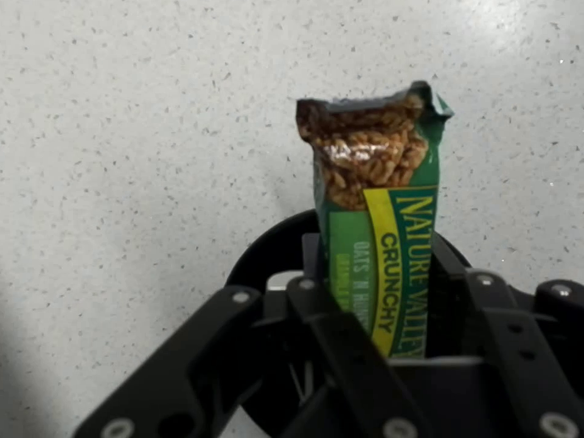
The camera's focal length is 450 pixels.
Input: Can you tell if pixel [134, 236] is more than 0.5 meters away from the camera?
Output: Nope.
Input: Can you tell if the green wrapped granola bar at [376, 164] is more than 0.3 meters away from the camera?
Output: Nope.
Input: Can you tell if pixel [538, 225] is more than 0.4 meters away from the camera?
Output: Nope.
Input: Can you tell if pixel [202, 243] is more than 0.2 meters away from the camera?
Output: Yep.
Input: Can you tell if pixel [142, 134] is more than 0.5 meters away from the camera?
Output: Nope.
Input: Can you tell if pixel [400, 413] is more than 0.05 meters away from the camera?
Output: Yep.
